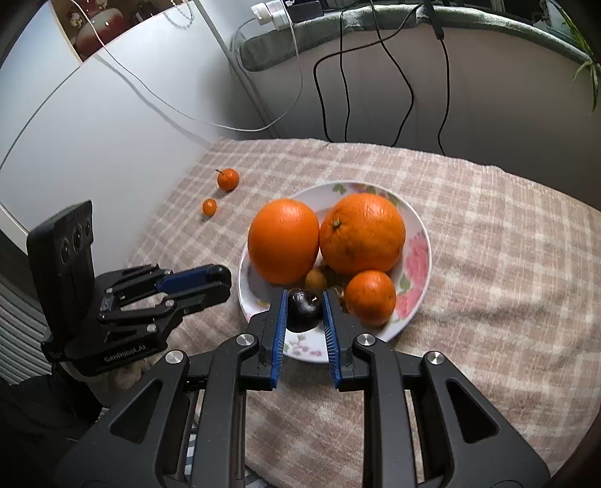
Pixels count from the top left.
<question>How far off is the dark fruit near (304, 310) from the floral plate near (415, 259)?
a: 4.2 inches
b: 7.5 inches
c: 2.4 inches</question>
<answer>a: 4.2 inches</answer>
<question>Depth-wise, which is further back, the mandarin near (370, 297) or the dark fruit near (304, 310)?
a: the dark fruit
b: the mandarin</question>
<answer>b: the mandarin</answer>
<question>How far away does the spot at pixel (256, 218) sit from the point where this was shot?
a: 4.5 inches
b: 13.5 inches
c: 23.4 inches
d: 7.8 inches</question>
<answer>d: 7.8 inches</answer>
